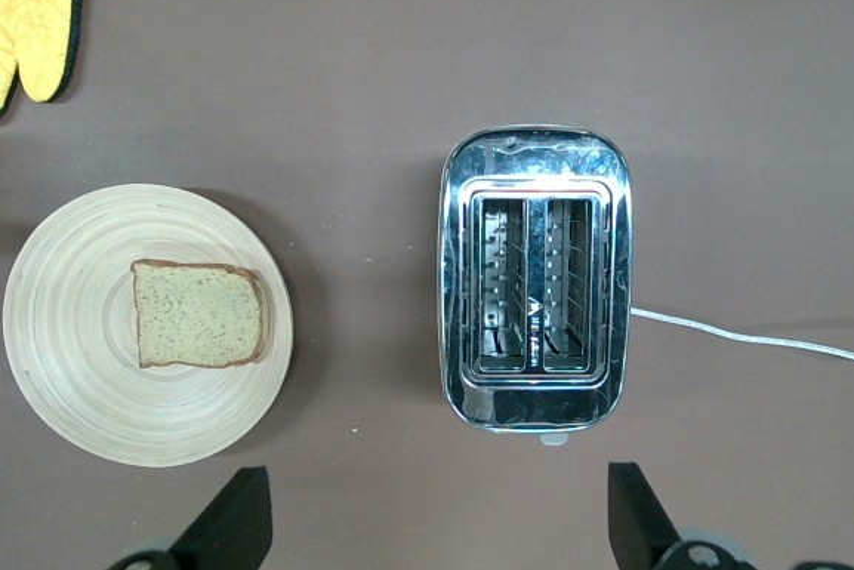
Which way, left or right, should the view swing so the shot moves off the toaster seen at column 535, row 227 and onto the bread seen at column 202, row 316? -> left
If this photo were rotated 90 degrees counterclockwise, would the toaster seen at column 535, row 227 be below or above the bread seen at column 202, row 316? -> above
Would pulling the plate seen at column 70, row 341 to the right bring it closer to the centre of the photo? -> yes
